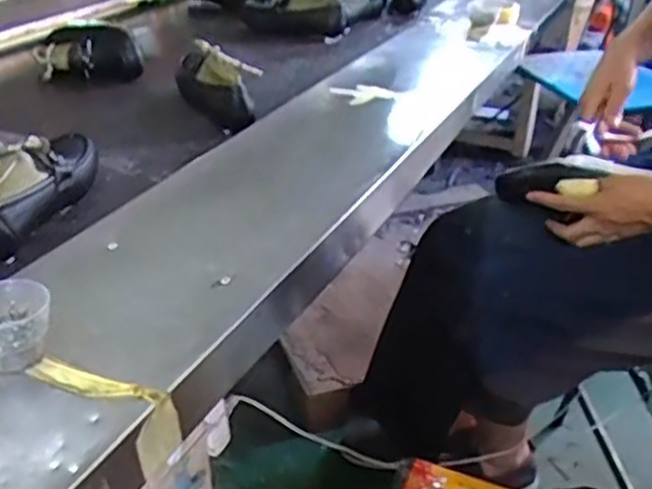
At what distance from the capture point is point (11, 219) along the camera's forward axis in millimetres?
725

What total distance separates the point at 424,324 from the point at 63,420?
572 millimetres

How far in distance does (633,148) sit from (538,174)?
8.41 inches

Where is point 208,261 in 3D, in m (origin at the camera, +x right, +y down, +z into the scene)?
(-0.110, 0.016, 0.671)

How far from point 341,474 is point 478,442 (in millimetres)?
272

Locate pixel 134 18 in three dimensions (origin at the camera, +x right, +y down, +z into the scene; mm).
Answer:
(-450, -531, 1680)

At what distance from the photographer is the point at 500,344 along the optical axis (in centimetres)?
94.7

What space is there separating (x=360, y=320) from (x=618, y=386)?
0.576m

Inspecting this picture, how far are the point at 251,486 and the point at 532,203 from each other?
73.7 cm

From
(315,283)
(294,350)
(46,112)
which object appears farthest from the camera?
(294,350)

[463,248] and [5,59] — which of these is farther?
[5,59]

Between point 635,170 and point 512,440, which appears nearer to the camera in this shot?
point 635,170

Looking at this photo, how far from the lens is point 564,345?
92.1 cm

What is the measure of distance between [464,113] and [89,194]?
0.660 metres

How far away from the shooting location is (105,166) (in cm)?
93.9

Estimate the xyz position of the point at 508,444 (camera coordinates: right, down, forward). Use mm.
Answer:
(320, 351, 1260)

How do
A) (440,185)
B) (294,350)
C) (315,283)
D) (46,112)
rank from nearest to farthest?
(315,283), (46,112), (294,350), (440,185)

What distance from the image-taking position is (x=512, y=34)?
1493mm

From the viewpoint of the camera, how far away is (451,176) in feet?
9.454

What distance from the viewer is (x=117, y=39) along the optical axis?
1235 millimetres

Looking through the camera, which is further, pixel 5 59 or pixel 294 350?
pixel 294 350

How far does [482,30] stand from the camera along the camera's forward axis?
4.873 ft

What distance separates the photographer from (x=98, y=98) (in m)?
1.228
